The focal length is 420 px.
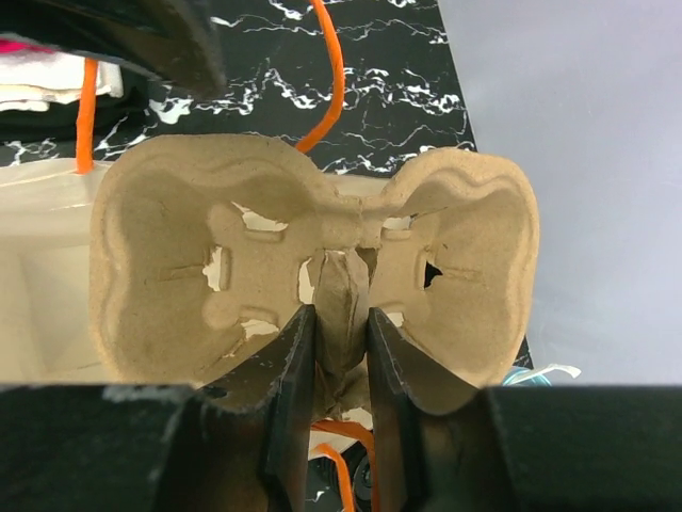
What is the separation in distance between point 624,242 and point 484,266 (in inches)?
15.50

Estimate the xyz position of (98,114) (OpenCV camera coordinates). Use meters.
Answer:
(-0.218, -0.129, 0.365)

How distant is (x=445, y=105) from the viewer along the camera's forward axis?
23.61 inches

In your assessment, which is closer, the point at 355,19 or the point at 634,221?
the point at 634,221

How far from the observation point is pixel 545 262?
58.1cm

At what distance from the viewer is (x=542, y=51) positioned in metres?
0.496

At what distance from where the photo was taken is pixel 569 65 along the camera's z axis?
0.474 m

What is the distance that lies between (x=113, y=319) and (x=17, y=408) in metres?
0.142

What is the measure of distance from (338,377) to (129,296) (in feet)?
0.297

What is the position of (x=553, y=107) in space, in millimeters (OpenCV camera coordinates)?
(255, -187, 506)

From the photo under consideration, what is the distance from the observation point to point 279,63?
0.481 meters

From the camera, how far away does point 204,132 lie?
0.437 metres

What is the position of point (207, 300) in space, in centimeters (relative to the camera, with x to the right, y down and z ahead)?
(-6.2, 1.8, 18.8)

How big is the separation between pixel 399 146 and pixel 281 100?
166 mm

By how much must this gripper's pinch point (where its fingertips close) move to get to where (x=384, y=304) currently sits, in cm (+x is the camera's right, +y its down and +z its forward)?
(2.0, 0.1, 4.6)

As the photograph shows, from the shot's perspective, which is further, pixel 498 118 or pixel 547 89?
pixel 498 118

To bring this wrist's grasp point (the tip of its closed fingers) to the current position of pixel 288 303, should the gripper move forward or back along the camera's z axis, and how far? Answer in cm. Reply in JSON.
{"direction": "forward", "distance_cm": 3.1}

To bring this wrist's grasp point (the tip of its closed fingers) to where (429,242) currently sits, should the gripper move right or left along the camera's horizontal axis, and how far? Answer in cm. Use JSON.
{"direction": "right", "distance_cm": 4.2}

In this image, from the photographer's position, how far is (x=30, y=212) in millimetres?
328

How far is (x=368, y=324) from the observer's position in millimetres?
133

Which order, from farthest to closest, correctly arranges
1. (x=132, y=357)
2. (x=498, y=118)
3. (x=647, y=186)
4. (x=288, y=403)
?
1. (x=498, y=118)
2. (x=647, y=186)
3. (x=132, y=357)
4. (x=288, y=403)

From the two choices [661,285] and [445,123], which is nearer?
[661,285]

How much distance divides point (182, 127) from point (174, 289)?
304 mm

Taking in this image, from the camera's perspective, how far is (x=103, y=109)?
362mm

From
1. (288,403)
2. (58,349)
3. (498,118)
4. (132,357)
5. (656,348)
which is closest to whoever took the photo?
(288,403)

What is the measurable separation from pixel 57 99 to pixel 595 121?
53.8 cm

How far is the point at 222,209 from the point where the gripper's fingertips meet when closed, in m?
0.068
